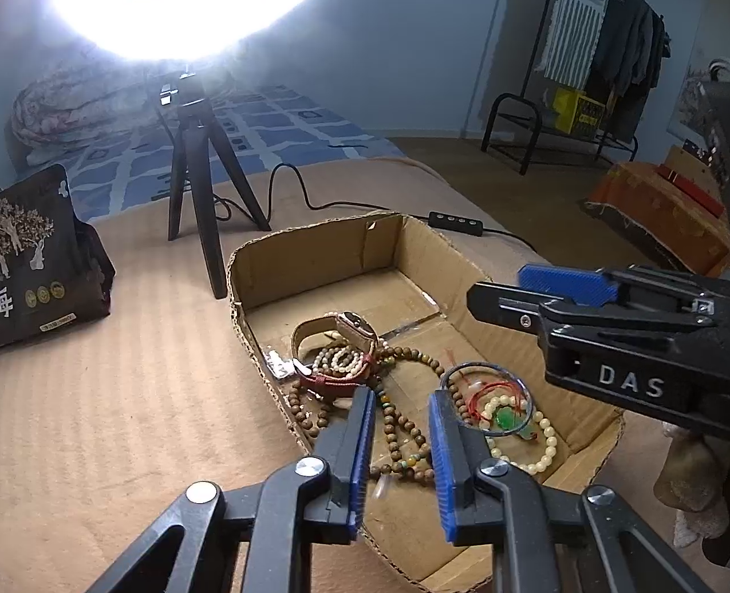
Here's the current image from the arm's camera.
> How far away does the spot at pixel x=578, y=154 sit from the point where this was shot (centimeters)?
219.1 cm
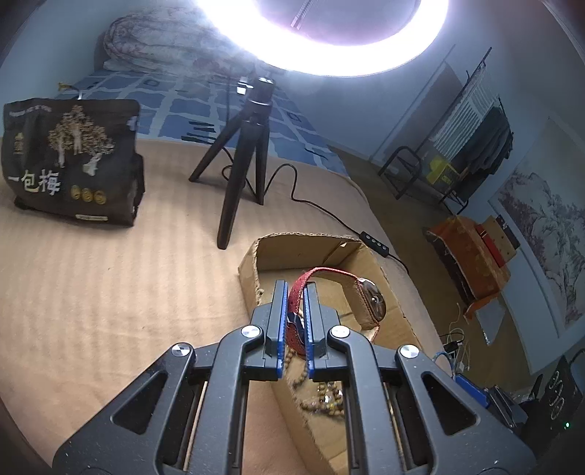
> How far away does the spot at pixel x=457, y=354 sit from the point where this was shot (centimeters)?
79.1 cm
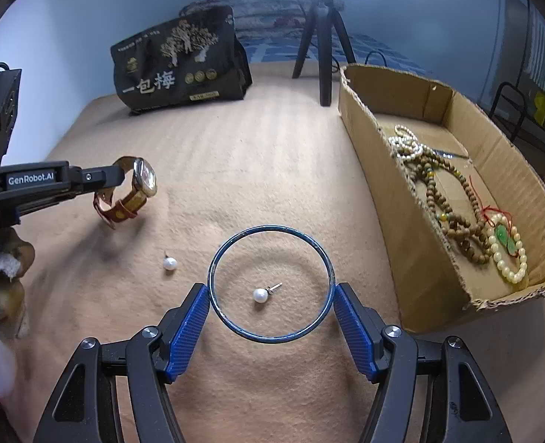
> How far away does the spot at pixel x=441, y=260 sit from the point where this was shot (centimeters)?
6.9 cm
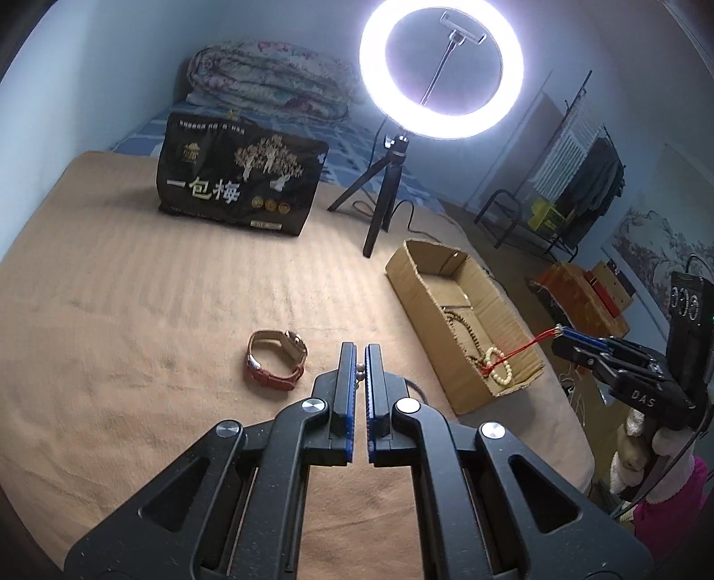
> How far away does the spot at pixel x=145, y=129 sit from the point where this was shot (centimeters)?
50.7 cm
